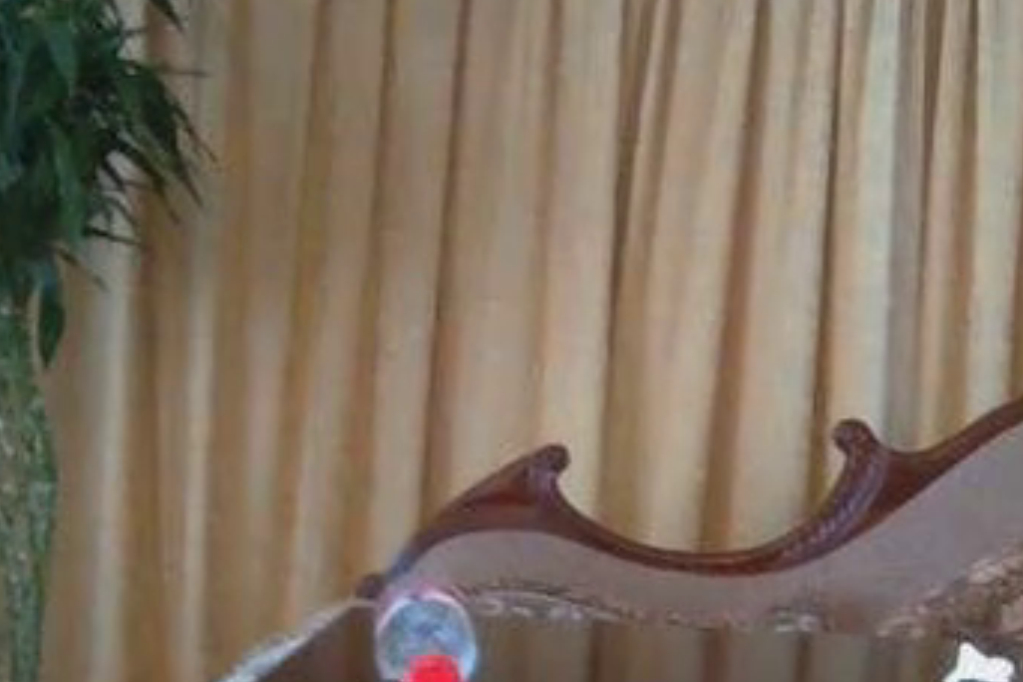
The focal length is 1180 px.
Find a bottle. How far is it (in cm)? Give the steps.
Position in the image: (423, 632)
Edges: (375, 650), (477, 650)
Apparent size = 477 - 375 = 102 px
Actual size ~ 6.1 cm
Distance from the camera = focal length * actual size / apparent size = 1180 * 6.1 / 102 = 70.6 cm
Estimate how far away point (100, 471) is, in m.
2.66
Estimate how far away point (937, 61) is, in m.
2.71
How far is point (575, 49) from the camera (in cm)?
267.5
